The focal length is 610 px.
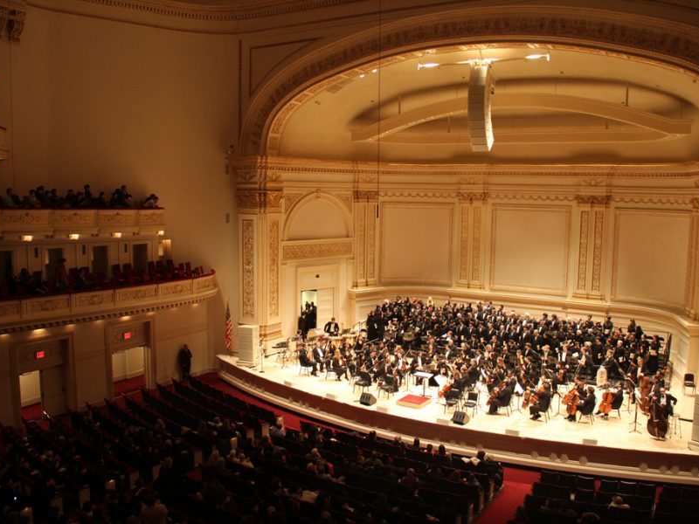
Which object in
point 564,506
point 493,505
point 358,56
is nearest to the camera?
point 564,506

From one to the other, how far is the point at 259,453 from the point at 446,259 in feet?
46.1

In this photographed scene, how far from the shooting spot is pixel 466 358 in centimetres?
1592

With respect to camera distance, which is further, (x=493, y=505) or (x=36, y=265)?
(x=36, y=265)

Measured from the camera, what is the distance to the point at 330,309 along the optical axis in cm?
2240

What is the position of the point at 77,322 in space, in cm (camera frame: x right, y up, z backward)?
(-680, -152, -1521)

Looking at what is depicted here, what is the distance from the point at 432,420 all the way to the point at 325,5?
11.3 m

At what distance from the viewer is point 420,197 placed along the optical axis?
2368 centimetres

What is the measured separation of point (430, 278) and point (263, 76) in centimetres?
1016

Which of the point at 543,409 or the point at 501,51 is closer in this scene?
the point at 543,409

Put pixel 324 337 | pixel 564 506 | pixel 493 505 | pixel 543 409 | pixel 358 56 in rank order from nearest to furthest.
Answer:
pixel 564 506, pixel 493 505, pixel 543 409, pixel 358 56, pixel 324 337

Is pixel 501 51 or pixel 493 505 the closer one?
pixel 493 505

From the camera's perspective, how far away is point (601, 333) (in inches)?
691

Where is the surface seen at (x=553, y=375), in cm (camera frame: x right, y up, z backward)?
(506, -281, -1495)

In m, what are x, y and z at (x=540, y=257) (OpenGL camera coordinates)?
(6.87, 0.17, -21.69)

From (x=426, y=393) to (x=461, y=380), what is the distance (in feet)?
5.89

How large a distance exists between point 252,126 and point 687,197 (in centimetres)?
1338

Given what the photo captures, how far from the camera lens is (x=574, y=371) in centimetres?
1590

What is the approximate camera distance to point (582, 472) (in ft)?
39.9

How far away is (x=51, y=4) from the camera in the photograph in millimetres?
15703

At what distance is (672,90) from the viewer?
16603 millimetres

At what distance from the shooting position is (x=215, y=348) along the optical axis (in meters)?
19.3

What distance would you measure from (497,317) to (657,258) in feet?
17.7
